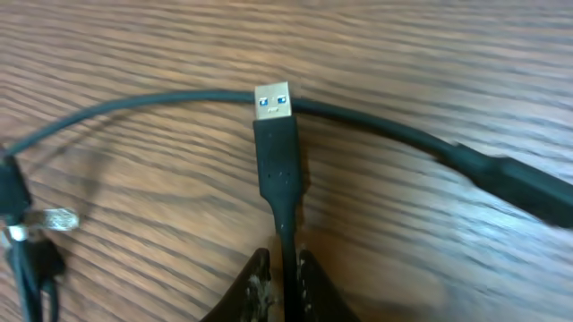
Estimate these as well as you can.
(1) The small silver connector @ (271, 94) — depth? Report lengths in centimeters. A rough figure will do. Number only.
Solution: 10
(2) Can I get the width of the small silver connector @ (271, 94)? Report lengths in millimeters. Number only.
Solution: 12
